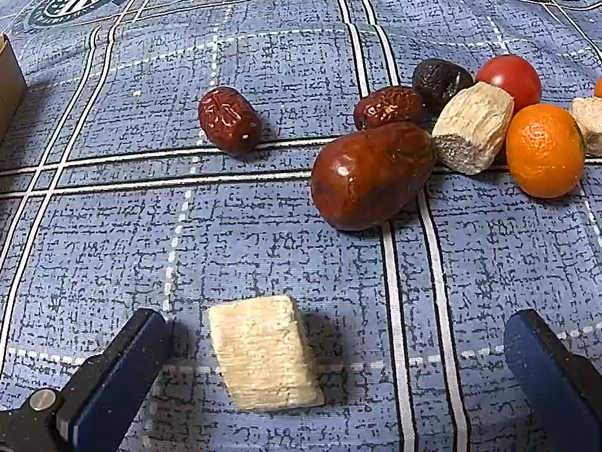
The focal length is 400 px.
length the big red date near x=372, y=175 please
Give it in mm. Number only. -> 44
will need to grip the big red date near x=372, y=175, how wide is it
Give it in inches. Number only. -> 1.2
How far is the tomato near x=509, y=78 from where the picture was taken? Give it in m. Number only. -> 0.148
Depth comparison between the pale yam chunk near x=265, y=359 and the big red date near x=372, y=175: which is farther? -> big red date
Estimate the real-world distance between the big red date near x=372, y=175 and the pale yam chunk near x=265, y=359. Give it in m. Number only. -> 0.061
